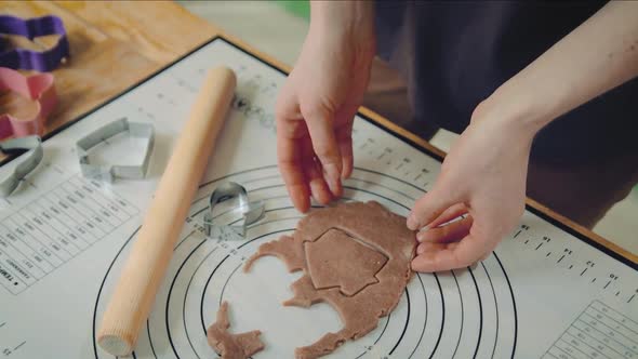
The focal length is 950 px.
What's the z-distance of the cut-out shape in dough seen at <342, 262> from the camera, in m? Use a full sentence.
Seen from the camera, the cut-out shape in dough seen at <342, 262> lies at a depth of 0.725 metres.
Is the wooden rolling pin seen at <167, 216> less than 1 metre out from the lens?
Yes
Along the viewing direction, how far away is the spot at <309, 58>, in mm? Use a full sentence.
In camera coordinates, the spot at <309, 58> has a depth of 750 millimetres.
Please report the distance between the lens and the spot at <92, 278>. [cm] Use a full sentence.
The spot at <92, 278> has a depth from the camera of 70.4 centimetres.
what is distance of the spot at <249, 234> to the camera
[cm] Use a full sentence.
From the lens, the spot at <249, 234> is about 74.8 centimetres away.
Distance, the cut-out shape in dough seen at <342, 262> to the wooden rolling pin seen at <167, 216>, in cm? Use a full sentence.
The 3D distance between the cut-out shape in dough seen at <342, 262> and the wooden rolling pin seen at <167, 216> comes to 13.7 centimetres.
